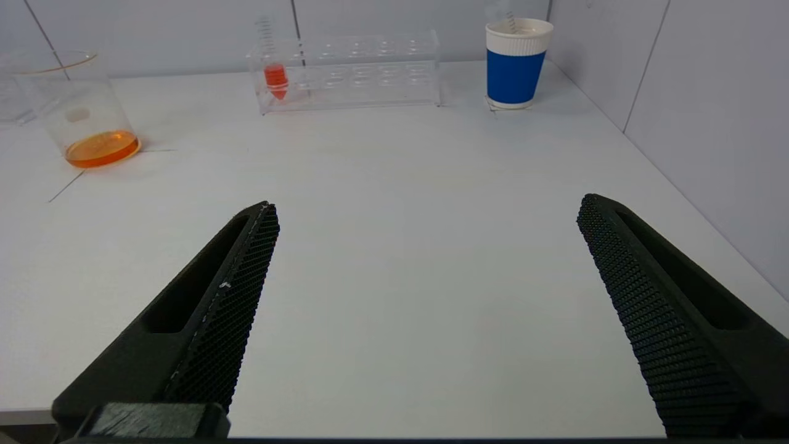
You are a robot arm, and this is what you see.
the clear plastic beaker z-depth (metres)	0.39
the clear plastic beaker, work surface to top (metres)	0.10
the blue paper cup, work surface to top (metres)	0.09
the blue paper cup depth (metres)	0.46
